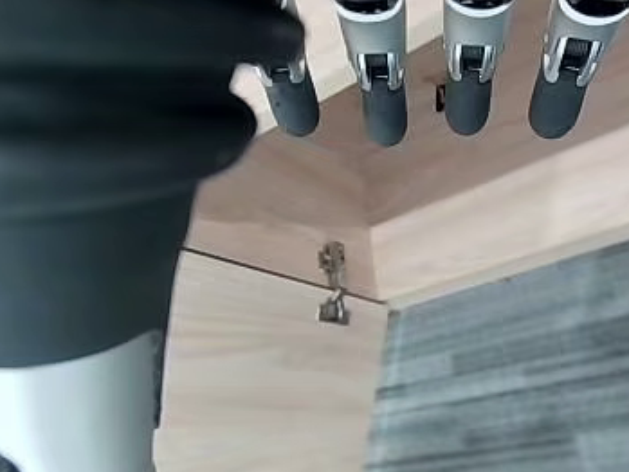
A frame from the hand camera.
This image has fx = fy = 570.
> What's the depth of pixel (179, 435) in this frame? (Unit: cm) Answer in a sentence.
Pixel (179, 435) sits about 51.2 centimeters away.
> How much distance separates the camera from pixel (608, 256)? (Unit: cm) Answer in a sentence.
I'd estimate 65.3 centimeters.
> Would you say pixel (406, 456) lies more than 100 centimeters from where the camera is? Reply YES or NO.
NO
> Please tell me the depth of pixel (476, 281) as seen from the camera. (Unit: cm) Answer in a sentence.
It's about 72.9 centimeters away.
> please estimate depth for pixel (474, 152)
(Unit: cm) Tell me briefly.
72.4 centimeters.
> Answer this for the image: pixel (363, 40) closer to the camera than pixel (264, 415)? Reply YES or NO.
YES
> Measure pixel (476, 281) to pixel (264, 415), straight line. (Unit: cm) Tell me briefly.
Around 32.2 centimeters.
